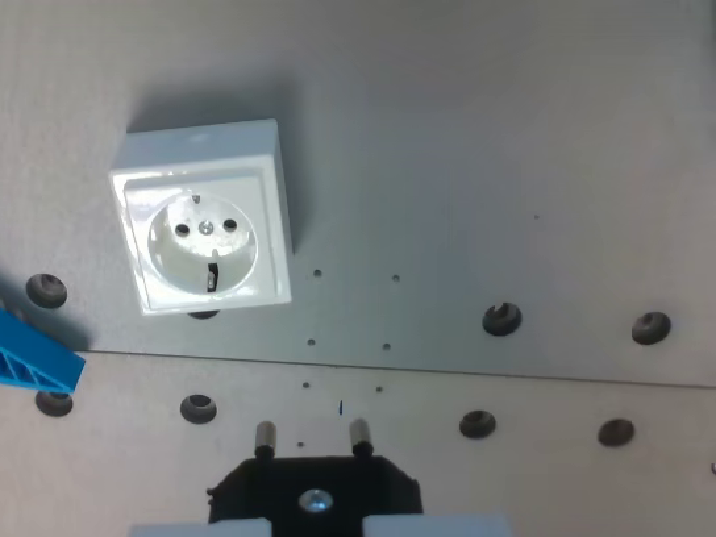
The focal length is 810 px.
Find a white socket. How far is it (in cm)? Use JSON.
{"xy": [199, 196], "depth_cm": 29.7}
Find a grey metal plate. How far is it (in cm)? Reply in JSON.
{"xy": [486, 152], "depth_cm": 33.7}
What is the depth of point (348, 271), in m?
0.362
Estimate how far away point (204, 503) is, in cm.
42.7
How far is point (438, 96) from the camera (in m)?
0.326
